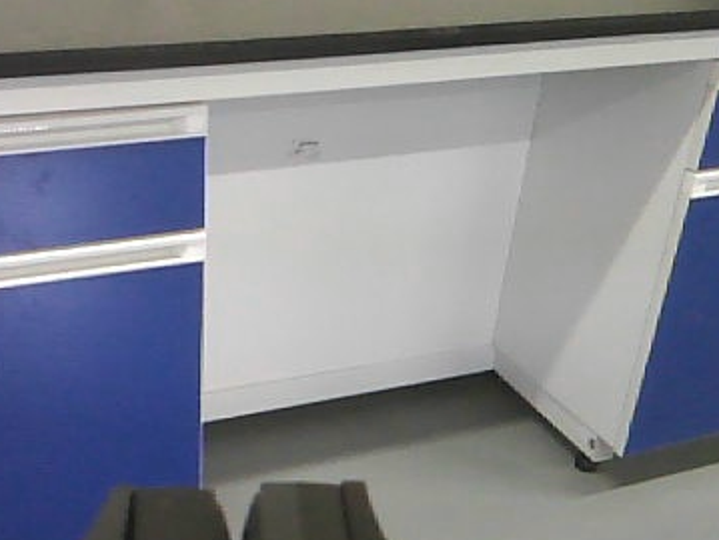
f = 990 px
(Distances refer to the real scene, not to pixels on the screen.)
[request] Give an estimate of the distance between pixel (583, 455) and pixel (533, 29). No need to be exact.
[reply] They're about 80 cm apart.
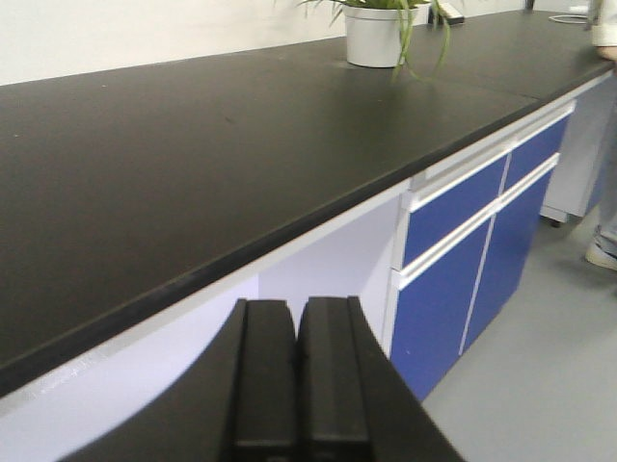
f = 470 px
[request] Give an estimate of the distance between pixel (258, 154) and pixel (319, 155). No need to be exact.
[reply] They're about 8 cm apart.
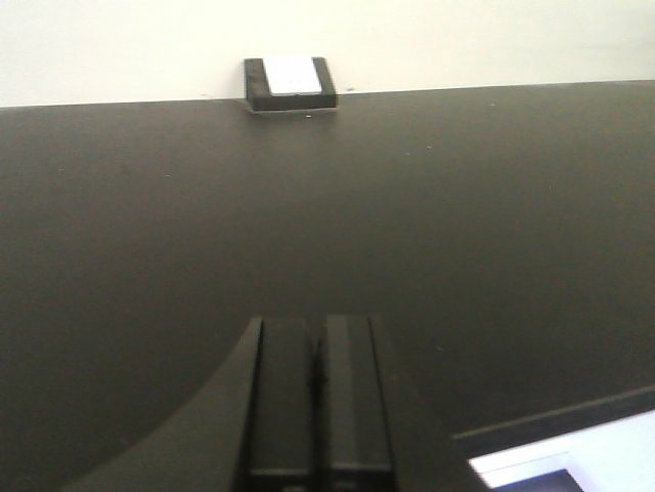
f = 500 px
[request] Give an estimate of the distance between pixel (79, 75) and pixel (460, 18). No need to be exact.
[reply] They're about 67 cm apart.
